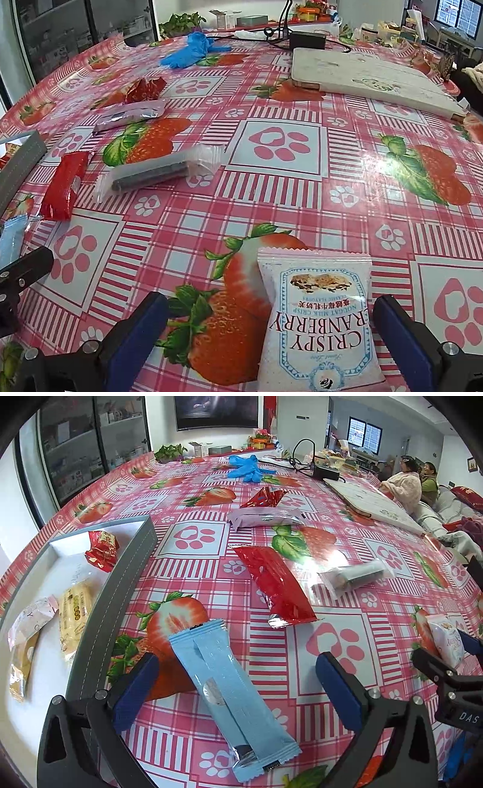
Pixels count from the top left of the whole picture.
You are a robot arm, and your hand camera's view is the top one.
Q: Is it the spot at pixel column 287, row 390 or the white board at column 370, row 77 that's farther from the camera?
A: The white board at column 370, row 77 is further.
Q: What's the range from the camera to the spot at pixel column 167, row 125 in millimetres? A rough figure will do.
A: The spot at pixel column 167, row 125 sits about 223mm away.
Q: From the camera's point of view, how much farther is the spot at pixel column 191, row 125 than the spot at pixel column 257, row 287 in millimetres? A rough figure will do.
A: Just about 104mm.
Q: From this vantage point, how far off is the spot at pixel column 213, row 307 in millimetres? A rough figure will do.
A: Close to 107mm.
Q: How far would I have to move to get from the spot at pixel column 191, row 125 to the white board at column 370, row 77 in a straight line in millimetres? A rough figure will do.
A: About 238mm, straight-line.
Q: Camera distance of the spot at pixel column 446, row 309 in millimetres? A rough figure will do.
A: Roughly 86mm from the viewpoint.
